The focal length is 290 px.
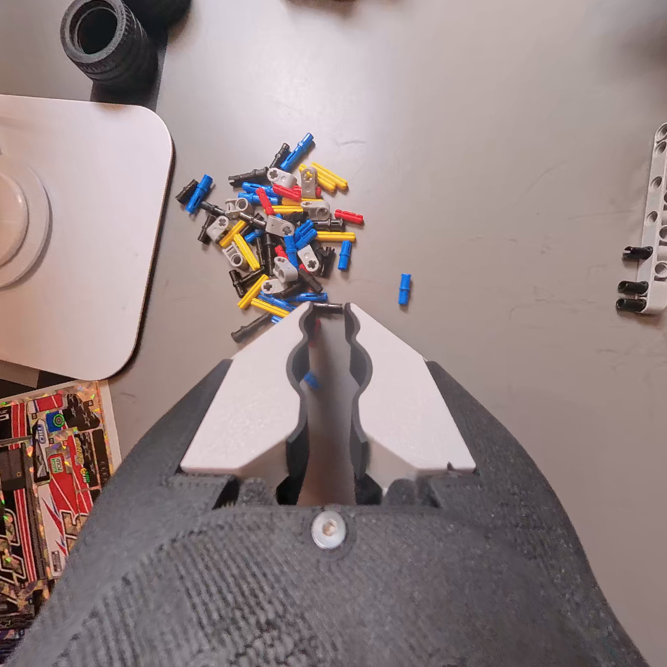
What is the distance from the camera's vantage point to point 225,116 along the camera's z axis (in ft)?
0.555

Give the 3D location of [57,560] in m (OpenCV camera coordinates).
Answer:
(-0.169, 0.139, 0.176)

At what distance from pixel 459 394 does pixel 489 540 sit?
39mm

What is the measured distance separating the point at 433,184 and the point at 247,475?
15.9 cm

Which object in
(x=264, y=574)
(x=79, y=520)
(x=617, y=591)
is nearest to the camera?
(x=264, y=574)

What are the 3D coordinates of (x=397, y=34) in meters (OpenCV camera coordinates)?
(0.035, -0.164, 0.156)

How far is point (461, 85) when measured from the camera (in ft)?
0.496

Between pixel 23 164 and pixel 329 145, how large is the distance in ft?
0.650

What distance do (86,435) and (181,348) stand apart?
0.082m

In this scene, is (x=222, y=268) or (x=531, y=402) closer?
(x=531, y=402)

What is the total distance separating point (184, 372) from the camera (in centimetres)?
16.9

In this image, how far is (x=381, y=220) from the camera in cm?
15.6

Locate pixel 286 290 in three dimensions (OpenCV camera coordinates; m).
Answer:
(-0.024, -0.023, 0.152)

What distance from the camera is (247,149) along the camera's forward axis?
0.167 metres

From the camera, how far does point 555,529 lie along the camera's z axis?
5.4 cm

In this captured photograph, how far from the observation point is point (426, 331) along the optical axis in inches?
5.96

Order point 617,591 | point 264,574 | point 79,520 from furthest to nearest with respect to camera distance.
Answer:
1. point 79,520
2. point 617,591
3. point 264,574

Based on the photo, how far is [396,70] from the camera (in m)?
0.156

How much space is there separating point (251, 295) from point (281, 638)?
0.142 m

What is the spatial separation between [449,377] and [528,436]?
0.089 meters

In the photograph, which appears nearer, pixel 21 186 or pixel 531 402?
pixel 531 402

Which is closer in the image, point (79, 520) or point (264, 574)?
point (264, 574)

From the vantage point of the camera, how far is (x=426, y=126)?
0.503 ft
